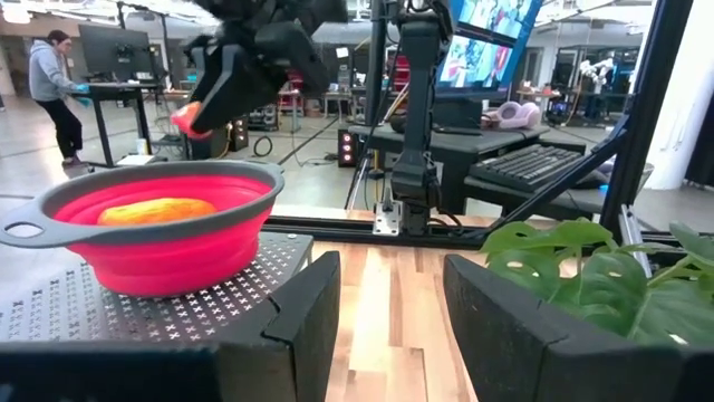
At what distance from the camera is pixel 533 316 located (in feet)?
0.220

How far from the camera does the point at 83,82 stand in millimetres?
3329

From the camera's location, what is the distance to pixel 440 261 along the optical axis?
25.57 inches

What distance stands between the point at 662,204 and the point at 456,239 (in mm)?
3686

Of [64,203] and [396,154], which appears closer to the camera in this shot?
[64,203]

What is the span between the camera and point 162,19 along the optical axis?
14.133ft

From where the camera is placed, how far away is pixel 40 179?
3428mm

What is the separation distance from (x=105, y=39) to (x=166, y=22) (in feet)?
3.735

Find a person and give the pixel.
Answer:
(55, 78)

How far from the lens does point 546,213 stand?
0.833m

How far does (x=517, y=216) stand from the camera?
26.71 inches

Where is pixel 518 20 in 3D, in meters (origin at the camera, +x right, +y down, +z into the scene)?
(0.520, -0.604, 1.179)

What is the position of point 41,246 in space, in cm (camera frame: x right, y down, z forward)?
(-19.4, 2.6, 21.8)

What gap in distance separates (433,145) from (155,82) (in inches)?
147.90

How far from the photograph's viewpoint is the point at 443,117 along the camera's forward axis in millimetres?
1177

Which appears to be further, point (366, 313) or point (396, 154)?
point (396, 154)

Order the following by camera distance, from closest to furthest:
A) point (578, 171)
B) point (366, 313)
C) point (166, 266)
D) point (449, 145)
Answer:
point (166, 266) → point (366, 313) → point (578, 171) → point (449, 145)

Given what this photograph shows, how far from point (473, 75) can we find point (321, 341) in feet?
3.835
